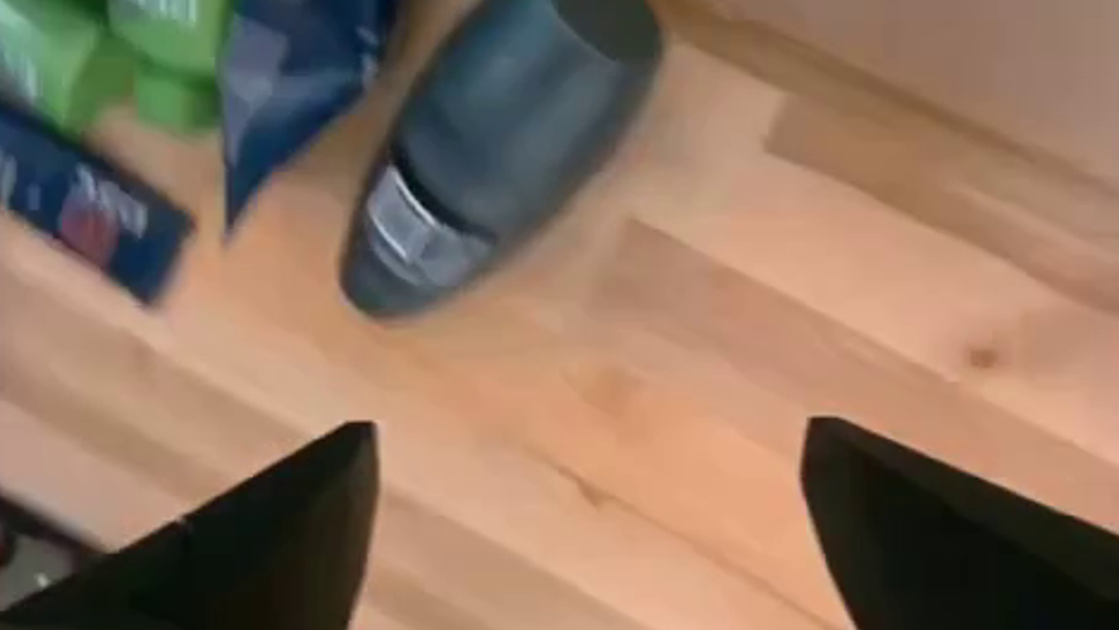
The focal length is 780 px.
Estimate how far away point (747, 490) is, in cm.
22.9
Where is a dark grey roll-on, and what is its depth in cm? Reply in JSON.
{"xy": [490, 120], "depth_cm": 15.7}
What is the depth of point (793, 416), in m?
0.21
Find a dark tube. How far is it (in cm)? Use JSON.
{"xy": [3, 144], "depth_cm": 23.6}
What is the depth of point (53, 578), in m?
0.39
